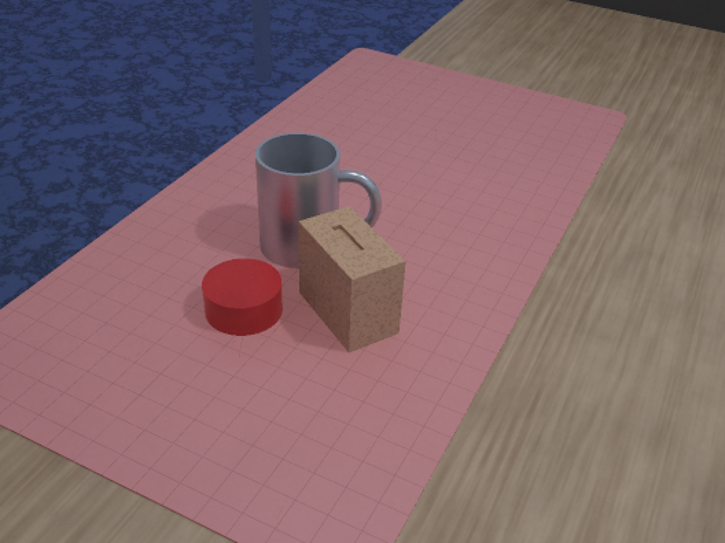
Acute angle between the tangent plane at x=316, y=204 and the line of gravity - 0°
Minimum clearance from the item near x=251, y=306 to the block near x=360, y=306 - 0.02 metres
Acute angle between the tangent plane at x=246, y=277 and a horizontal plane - 0°
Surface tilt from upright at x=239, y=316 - 0°
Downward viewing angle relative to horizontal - 38°
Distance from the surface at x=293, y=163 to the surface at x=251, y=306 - 0.15 metres
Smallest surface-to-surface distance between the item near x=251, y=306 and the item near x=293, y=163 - 0.03 metres
